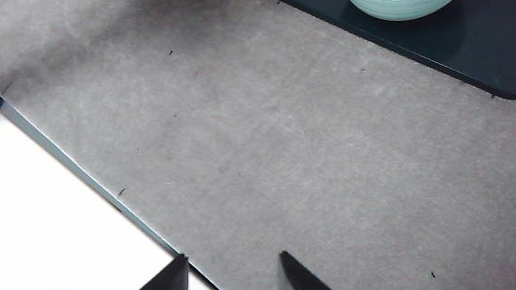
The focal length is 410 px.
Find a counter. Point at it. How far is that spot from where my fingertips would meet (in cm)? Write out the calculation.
Where the fingertips would meet: at (234, 267), depth ≈ 12.3 cm
Counter: at (297, 152), depth ≈ 35.5 cm
Ahead = object depth − fingertip depth = 35.5 − 12.3 = 23.2 cm
Right of the fingertips ≈ 5.6 cm
Down from the fingertips ≈ -4.3 cm
Total distance = √(ahead² + right² + down²) = √(23.2² + 5.6² + (-4.3)²) = 24.3 cm
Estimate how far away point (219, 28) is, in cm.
43.0
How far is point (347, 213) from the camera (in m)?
0.326
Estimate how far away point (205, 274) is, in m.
0.342
